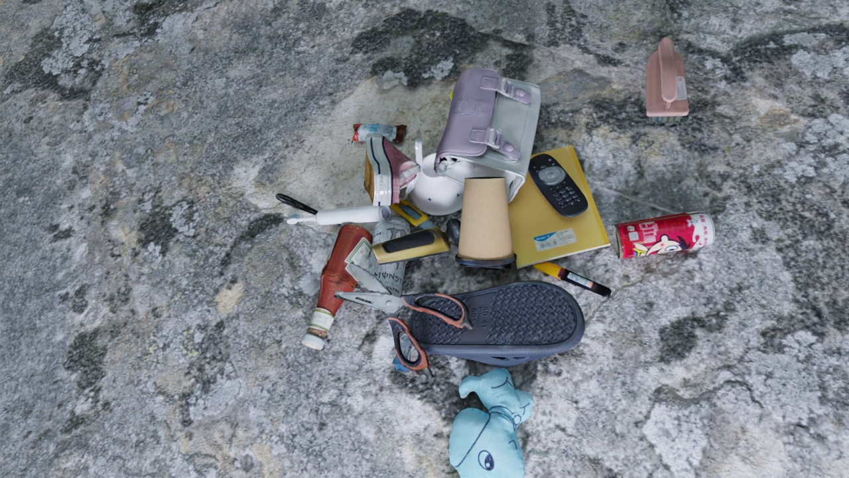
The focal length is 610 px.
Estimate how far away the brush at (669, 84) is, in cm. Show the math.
Edges: (667, 36), (666, 122)
Real size across the line of sight ≈ 14.2 cm
Size in pixels = sqrt((667 - 666)^2 + (122 - 36)^2) = 86 px
Distance from the camera = focal length * real size / size in pixels = 610 * 14.2 / 86 = 100.7 cm
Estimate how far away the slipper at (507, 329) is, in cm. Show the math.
Edges: (414, 336), (583, 313)
Real size across the line of sight ≈ 24.5 cm
Size in pixels = sqrt((583 - 414)^2 + (336 - 313)^2) = 171 px
Distance from the camera = focal length * real size / size in pixels = 610 * 24.5 / 171 = 87.4 cm
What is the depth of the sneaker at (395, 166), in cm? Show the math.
Edges: (380, 135), (380, 206)
Real size across the line of sight ≈ 11.4 cm
Size in pixels = 206 - 135 = 71 px
Distance from the camera = focal length * real size / size in pixels = 610 * 11.4 / 71 = 97.9 cm
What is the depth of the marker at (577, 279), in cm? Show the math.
Edges: (537, 263), (611, 293)
Real size across the line of sight ≈ 12.0 cm
Size in pixels = sqrt((611 - 537)^2 + (293 - 263)^2) = 80 px
Distance from the camera = focal length * real size / size in pixels = 610 * 12.0 / 80 = 91.5 cm
